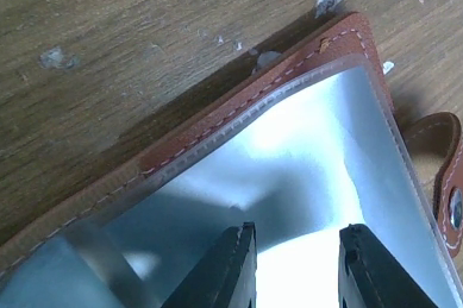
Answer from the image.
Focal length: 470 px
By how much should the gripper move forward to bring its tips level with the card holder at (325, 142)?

1.4cm

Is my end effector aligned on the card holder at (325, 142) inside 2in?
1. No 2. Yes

2. Yes

